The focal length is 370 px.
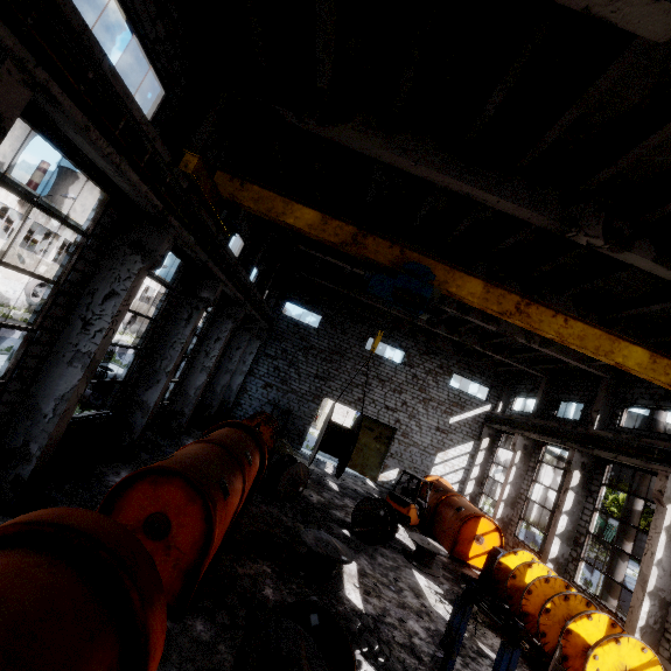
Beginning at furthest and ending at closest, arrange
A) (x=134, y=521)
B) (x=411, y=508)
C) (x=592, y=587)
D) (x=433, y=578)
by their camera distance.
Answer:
(x=592, y=587) → (x=411, y=508) → (x=433, y=578) → (x=134, y=521)

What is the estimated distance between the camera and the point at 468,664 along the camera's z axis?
30.6ft

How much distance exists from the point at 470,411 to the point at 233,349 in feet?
54.3

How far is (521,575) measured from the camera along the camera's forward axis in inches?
504

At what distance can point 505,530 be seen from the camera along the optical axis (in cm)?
2086

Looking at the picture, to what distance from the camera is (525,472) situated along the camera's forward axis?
21.3 metres

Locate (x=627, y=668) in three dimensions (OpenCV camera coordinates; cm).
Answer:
(682, 777, 922)

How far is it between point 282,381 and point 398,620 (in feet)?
56.4

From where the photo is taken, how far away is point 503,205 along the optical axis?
8711 mm

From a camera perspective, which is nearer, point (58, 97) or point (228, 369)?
point (58, 97)

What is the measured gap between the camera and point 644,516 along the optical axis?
176 ft

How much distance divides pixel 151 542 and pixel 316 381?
62.8 feet

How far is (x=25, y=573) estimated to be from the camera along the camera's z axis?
130 inches

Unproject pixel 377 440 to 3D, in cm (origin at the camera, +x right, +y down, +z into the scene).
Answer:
(290, 727, 2638)

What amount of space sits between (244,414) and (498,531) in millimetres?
16063

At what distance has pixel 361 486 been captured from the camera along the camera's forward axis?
22.8 meters

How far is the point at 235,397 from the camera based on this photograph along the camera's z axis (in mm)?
25002

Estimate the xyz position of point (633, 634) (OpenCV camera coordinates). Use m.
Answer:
(9.10, 9.12, 12.01)

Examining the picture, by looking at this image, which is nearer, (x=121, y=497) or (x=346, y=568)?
(x=121, y=497)

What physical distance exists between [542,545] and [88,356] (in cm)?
2196

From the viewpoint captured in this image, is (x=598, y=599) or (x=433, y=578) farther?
(x=598, y=599)

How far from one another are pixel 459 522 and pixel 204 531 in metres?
13.7

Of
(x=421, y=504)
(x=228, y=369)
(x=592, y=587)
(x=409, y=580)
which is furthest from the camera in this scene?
(x=592, y=587)
